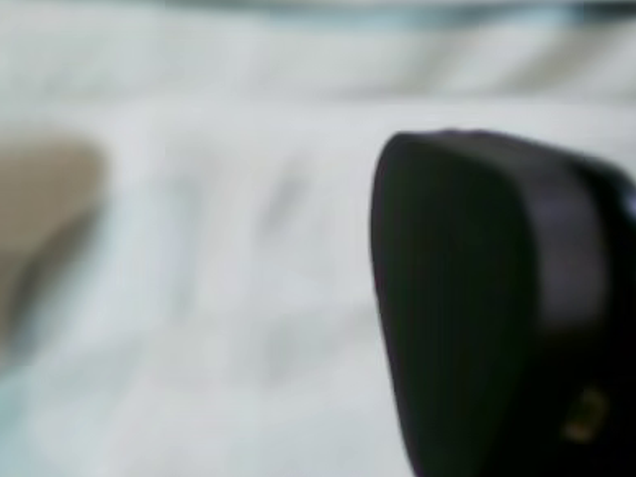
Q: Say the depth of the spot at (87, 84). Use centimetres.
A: About 14.2 centimetres.
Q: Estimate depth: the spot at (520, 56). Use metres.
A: Its depth is about 0.186 metres.
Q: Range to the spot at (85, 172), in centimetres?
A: The camera is 14.0 centimetres from the spot at (85, 172).
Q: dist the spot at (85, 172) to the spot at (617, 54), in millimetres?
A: Somewhere around 120 millimetres.
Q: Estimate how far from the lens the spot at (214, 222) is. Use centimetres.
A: Looks like 14.3 centimetres.
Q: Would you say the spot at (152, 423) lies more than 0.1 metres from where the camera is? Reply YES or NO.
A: YES.
